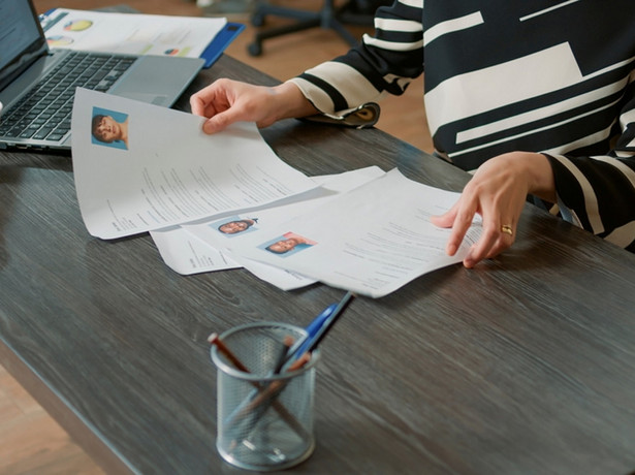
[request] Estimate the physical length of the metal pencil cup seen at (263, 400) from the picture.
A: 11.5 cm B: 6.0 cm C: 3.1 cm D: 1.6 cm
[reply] A: 11.5 cm
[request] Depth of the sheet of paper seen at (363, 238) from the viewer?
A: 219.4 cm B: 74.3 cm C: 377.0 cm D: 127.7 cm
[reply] D: 127.7 cm
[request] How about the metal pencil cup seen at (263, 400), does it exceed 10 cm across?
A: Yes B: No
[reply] B: No
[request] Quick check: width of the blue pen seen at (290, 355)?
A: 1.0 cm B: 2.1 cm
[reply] A: 1.0 cm
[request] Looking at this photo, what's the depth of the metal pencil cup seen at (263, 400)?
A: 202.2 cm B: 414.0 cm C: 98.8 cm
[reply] C: 98.8 cm
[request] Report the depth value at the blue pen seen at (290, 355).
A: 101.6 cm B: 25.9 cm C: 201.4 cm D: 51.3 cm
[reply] A: 101.6 cm
